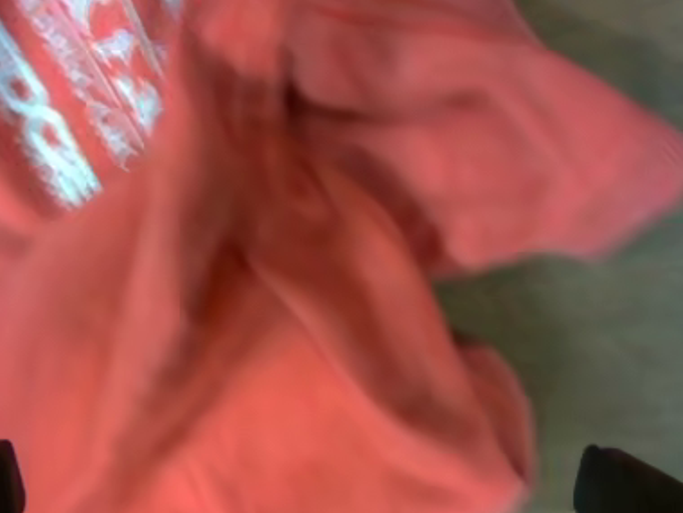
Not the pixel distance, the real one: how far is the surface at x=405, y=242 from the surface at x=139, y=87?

94 mm.

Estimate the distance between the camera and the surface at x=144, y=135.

177 mm.

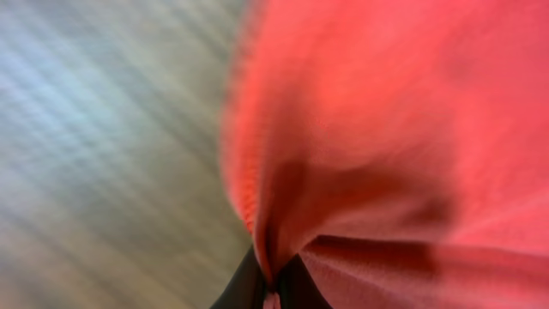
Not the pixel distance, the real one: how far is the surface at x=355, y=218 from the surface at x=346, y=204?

6 mm.

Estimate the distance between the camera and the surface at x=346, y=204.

88 mm.

